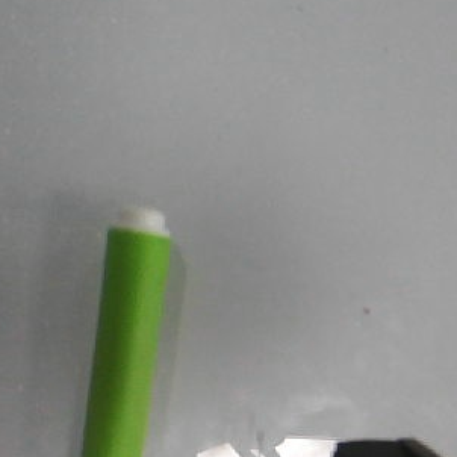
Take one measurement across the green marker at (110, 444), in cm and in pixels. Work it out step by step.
True size ~ 1.5 cm
Opposite edges: (82, 441), (143, 448)
Apparent size = sqrt((143 - 82)**2 + (448 - 441)**2) = 61 px
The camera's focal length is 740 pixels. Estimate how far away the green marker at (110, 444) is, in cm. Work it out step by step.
Distance from the camera = focal length * true size / apparent size = 740 * 1.5 / 61 = 18.2 cm
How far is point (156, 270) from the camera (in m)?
0.183
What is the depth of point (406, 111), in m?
0.198
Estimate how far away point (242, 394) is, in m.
0.201
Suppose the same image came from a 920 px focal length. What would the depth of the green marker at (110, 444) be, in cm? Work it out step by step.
Distance from the camera = focal length * true size / apparent size = 920 * 1.5 / 61 = 22.6 cm
